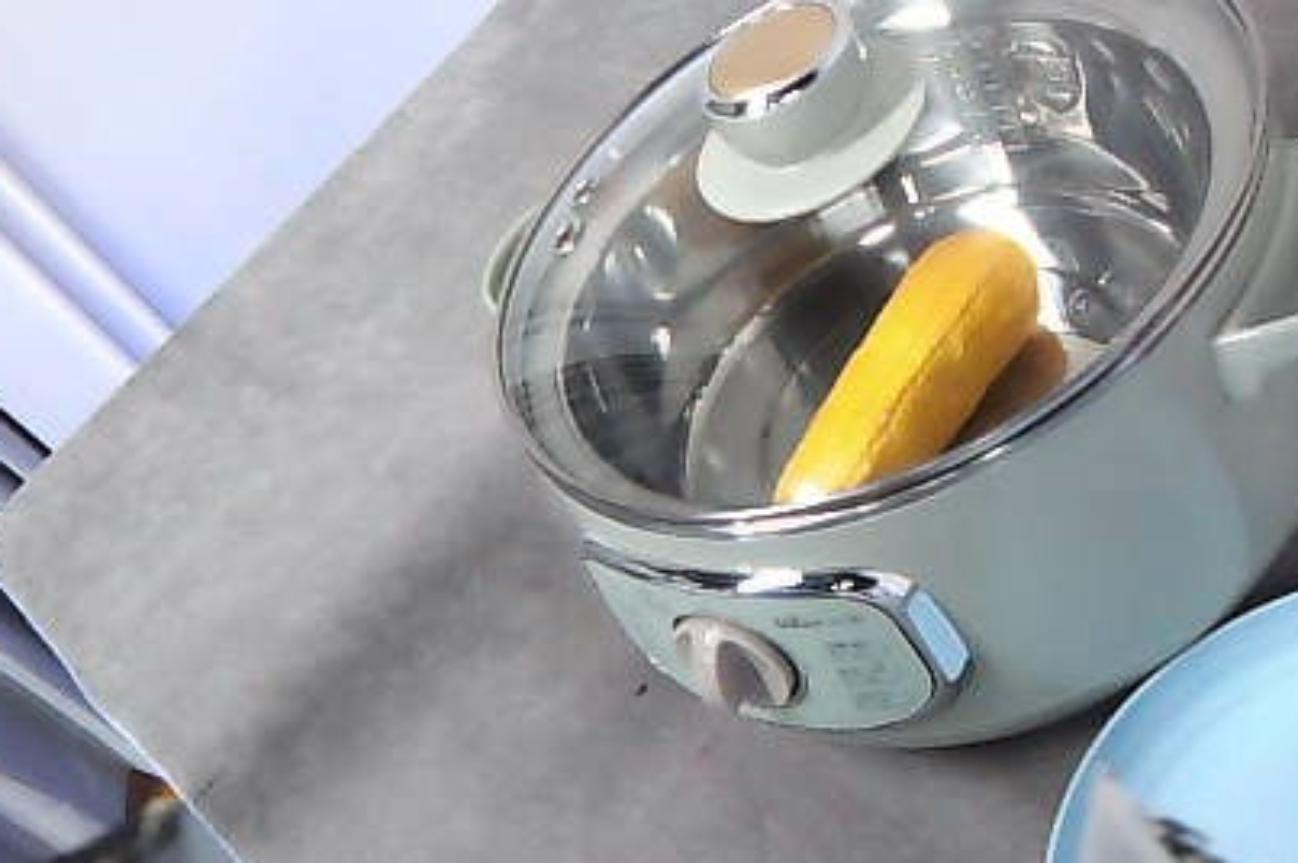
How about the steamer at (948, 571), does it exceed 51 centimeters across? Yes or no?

no

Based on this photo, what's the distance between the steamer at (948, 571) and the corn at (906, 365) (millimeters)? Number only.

97

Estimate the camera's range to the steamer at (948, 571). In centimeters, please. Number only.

38.2

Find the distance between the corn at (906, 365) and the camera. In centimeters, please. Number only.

45.5

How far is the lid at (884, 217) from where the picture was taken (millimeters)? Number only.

523

